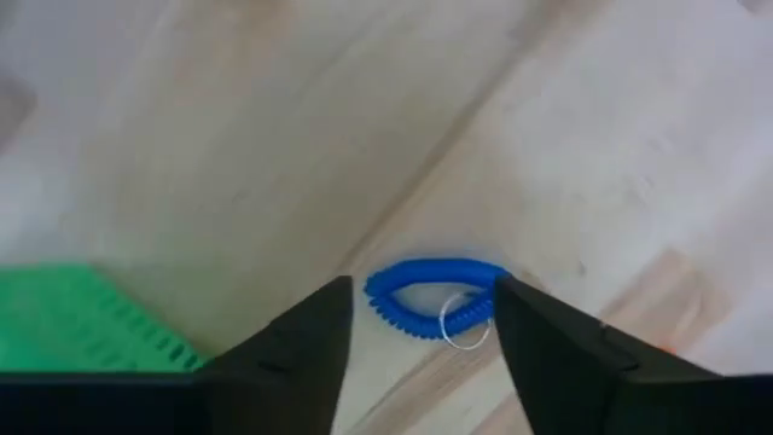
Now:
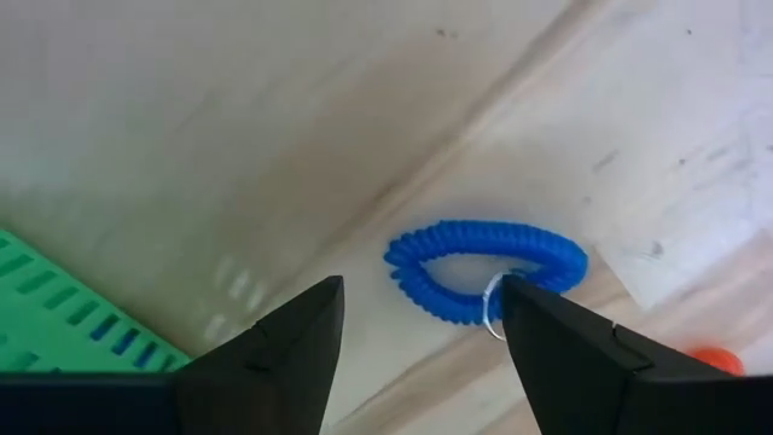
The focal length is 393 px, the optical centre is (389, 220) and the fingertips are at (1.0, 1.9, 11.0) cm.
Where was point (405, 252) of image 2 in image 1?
[379, 284]
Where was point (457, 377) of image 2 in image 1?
[438, 388]
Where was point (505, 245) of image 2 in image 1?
[455, 275]
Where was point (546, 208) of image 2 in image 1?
[489, 240]
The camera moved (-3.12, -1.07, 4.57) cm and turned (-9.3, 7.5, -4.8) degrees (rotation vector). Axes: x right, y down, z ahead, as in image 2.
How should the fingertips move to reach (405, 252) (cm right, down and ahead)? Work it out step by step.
Same point in image 1: (379, 284)
Lens distortion: small
With the camera's turn undone = (379, 284) rotated by (9.3, -7.5, 4.8) degrees = (325, 217)
Disparity in x = 325 - 405 = -80 px
Pixels from centre = 325 - 389 = -64 px
Depth = (focal length * move right - pixels from centre * move ahead) / disparity = (393 * (-3.12) - (-64) * 4.57) / (-80) = (-1226.16 - (-292.48)) / (-80) = -933.68 / (-80) = 11.7 cm
Right of the camera = (x - centre x) * depth / focal length = (405 - 389) * 11.7 / 393 = 0.5 cm
Down from the camera = (y - centre y) * depth / focal length = (252 - 220) * 11.7 / 393 = 1.0 cm
Offset = (right, down, depth) - fingertips = (0.5, 1.0, 11.7) - (1.0, 1.9, 11.0) = (-0.5, -0.9, 0.7) cm
Would the fingertips close on that exact spot? maybe
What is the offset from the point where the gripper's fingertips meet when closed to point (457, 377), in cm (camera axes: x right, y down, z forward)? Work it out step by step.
Same point in image 1: (438, 388)
Lens distortion: small
With the camera's turn undone = (438, 388) rotated by (9.3, -7.5, 4.8) degrees = (374, 317)
Disparity in x = 374 - 457 = -83 px
Pixels from centre = 374 - 389 = -15 px
Depth = (focal length * move right - pixels from centre * move ahead) / disparity = (393 * (-3.12) - (-15) * 4.57) / (-83) = (-1226.16 - (-68.55)) / (-83) = -1157.61 / (-83) = 13.9 cm
Right of the camera = (x - centre x) * depth / focal length = (457 - 389) * 13.9 / 393 = 2.4 cm
Down from the camera = (y - centre y) * depth / focal length = (377 - 220) * 13.9 / 393 = 5.6 cm
Offset = (right, down, depth) - fingertips = (2.4, 5.6, 13.9) - (1.0, 1.9, 11.0) = (1.4, 3.7, 2.9) cm
Would the fingertips close on that exact spot? no
